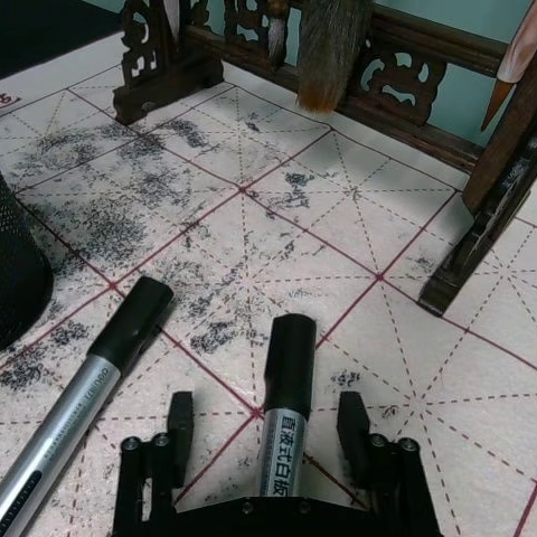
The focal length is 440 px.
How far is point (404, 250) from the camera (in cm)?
25.1
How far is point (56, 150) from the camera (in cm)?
30.7
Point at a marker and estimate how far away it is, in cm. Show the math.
Pixel: (18, 497)
Opposite edges: (54, 403), (89, 426)
Apparent size = sqrt((89 - 54)^2 + (426 - 403)^2) = 42 px
Physical size ≈ 1.6 cm
Distance from the camera = focal length * physical size / apparent size = 440 * 1.6 / 42 = 16.8 cm
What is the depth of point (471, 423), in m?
0.187
